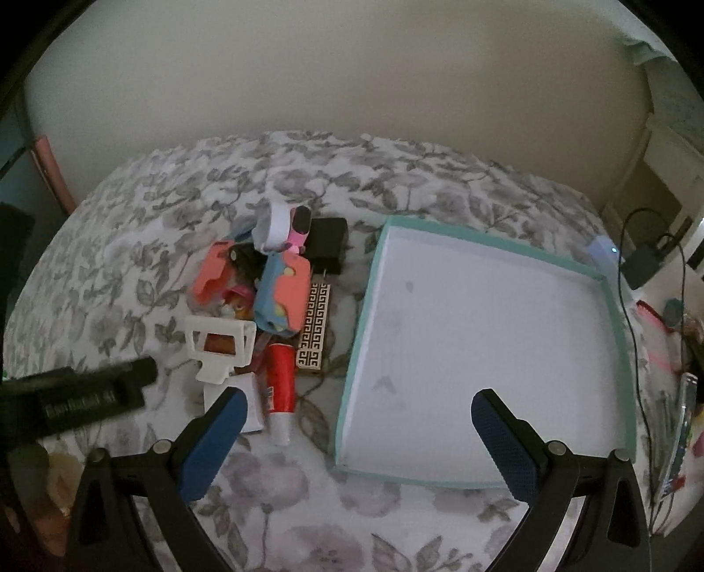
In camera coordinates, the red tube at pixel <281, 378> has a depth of 185 mm.
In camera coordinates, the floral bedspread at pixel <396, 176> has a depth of 349 mm.
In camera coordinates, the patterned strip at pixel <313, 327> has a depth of 214 mm.
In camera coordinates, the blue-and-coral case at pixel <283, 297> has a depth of 203 mm.
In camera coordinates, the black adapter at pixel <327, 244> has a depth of 245 mm.
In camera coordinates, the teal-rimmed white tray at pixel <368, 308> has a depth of 210 mm.
